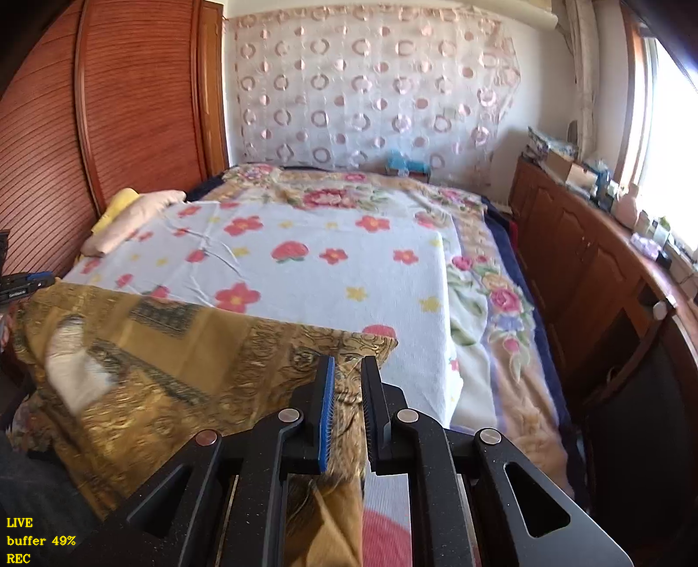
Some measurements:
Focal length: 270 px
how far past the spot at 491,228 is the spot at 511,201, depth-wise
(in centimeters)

70.6cm

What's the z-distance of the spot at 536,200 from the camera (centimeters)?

134.0cm

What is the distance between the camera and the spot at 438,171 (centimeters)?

184.7cm

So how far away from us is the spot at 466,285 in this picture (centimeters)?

71.1cm

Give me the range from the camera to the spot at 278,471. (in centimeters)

5.5cm

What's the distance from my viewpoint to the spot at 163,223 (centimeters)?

39.0cm

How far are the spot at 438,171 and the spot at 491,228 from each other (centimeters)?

106.7cm

